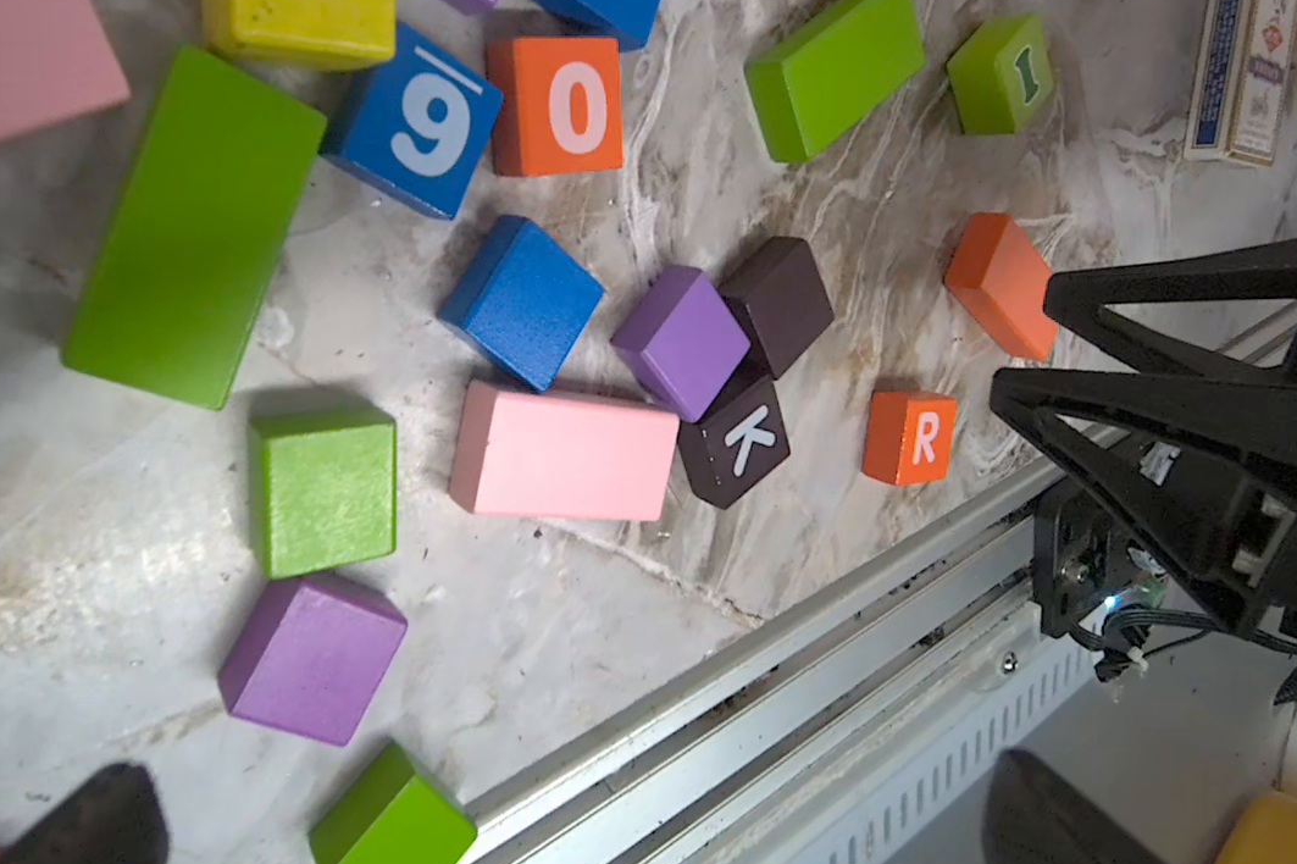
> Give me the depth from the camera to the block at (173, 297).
~15.6 cm
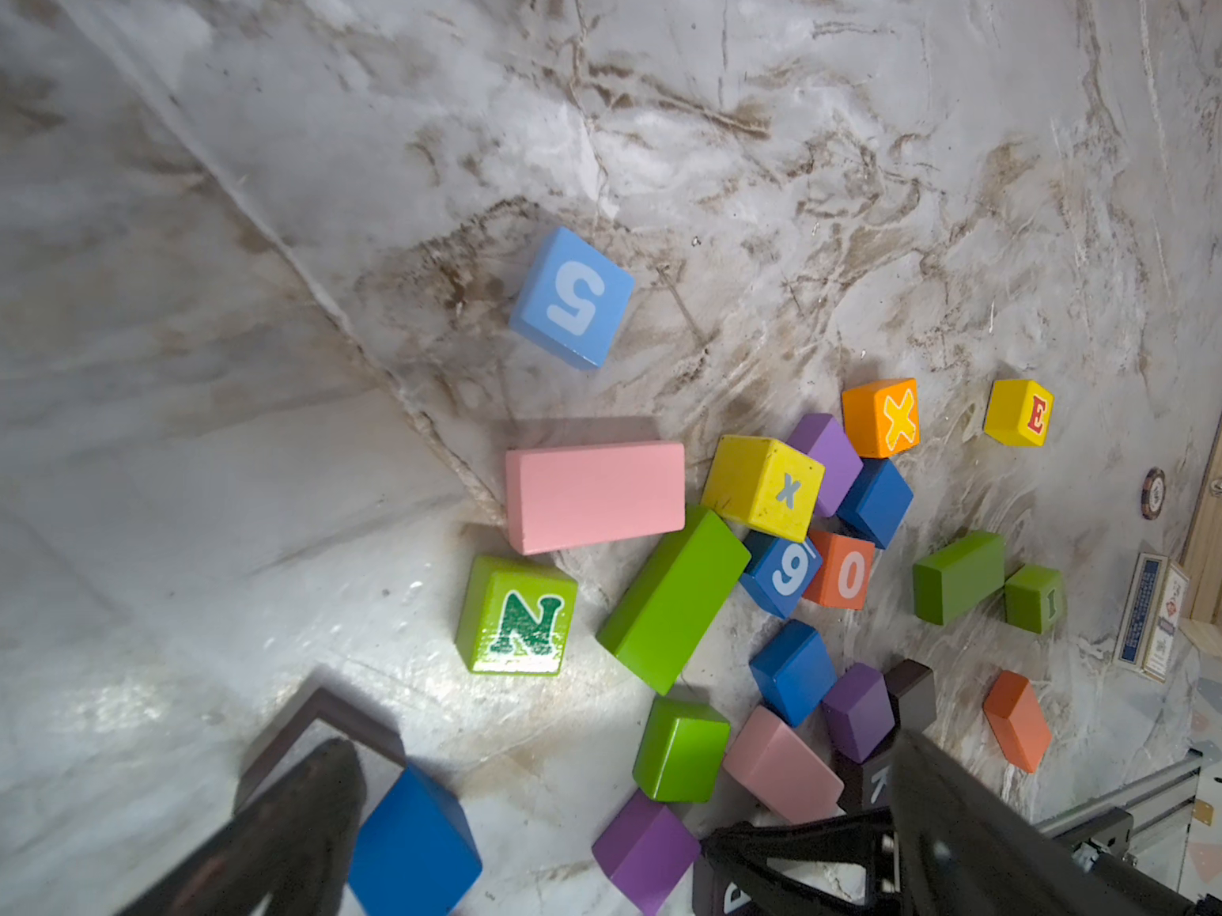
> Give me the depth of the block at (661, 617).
~19.0 cm
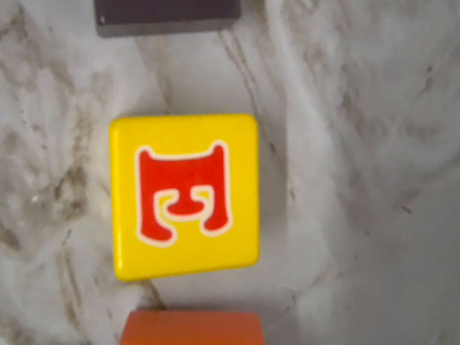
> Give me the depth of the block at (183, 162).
~8.0 cm
